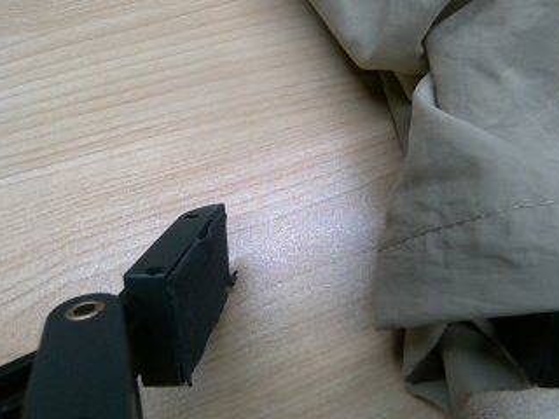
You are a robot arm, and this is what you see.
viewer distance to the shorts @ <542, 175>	0.068 meters
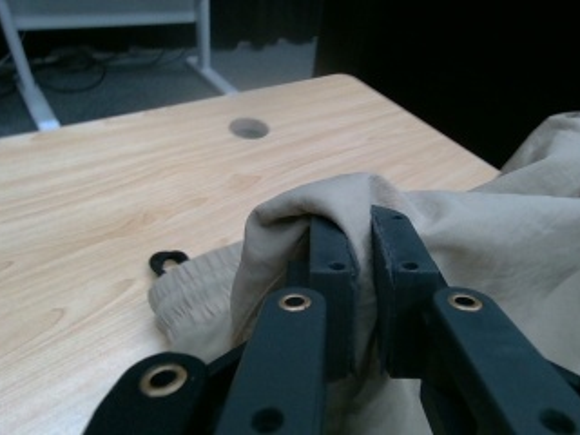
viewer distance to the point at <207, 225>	0.373 meters
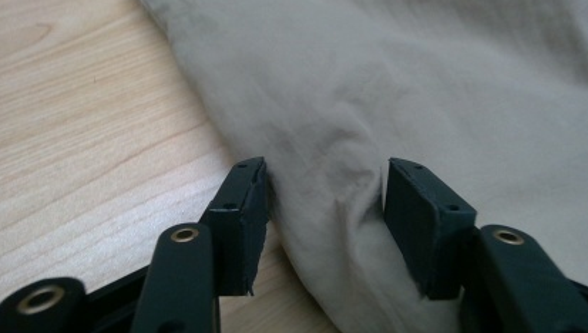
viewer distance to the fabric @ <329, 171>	0.111 meters
